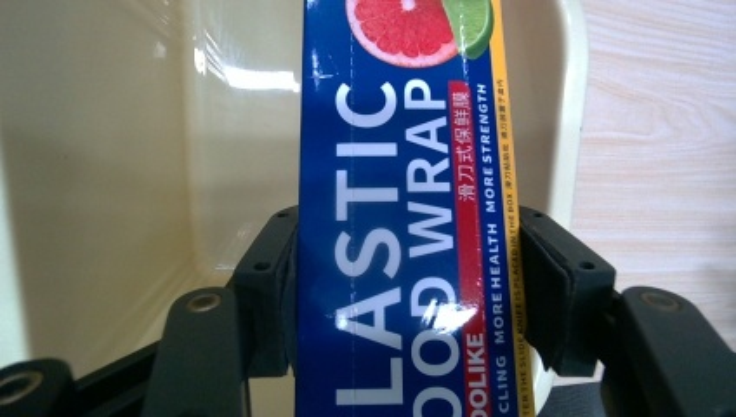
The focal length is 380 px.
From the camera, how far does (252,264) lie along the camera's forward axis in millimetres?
73

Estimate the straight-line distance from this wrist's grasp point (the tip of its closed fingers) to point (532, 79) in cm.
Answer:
7.5

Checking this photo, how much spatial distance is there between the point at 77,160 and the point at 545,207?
0.15 meters

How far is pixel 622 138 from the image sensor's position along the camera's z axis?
31.1 cm

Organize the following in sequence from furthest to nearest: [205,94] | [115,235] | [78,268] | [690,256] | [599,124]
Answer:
[690,256], [599,124], [205,94], [115,235], [78,268]

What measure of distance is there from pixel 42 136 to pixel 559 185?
0.15 meters

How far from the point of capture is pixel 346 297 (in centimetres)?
8.2

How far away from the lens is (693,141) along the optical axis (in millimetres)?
329

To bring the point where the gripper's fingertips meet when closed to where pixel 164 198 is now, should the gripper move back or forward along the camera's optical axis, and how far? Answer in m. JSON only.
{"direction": "forward", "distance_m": 0.083}

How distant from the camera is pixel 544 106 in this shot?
0.13m

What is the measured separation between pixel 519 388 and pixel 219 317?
6.4 centimetres

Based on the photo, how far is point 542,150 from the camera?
0.13 meters

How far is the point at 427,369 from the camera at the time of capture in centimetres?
8.0

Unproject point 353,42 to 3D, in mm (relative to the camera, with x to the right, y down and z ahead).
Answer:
(-4, -40, 91)

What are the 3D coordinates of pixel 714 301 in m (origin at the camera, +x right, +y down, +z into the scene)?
(0.350, 0.094, 0.379)

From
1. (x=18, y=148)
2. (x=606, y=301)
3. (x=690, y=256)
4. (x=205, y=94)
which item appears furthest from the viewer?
(x=690, y=256)

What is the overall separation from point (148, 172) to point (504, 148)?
161mm

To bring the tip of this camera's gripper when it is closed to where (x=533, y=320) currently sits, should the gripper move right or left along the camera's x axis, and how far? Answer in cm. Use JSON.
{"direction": "right", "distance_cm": 2.7}

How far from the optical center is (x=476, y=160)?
0.09m

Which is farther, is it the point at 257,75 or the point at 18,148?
the point at 257,75

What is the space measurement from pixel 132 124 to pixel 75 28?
0.154ft

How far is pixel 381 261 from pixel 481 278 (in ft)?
0.07

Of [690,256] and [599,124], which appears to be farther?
[690,256]

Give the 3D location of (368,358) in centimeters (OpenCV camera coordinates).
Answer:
(0.0, 3.2, 8.0)

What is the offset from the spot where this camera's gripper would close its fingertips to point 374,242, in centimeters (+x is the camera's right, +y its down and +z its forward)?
(-0.8, 0.0, -3.0)

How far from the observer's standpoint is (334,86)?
8.9 cm

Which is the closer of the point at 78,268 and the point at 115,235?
the point at 78,268
